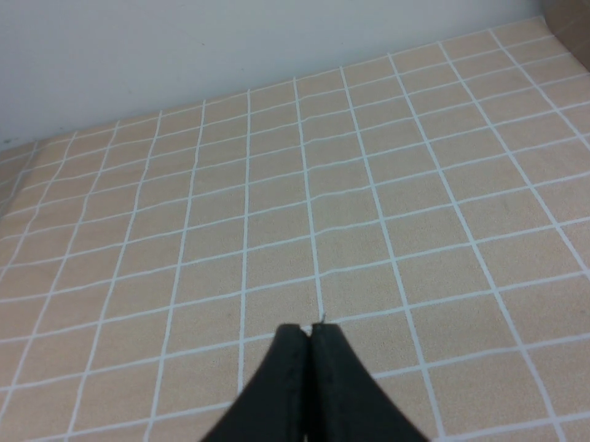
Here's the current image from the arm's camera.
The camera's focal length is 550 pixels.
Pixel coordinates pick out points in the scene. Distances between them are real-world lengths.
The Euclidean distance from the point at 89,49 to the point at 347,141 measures 28.2 cm.
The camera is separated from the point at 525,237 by 32.2 cm.
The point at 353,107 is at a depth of 48.2 cm.
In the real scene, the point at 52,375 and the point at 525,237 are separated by 29.0 cm, point to point.
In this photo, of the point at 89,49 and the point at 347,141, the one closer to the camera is the point at 347,141.
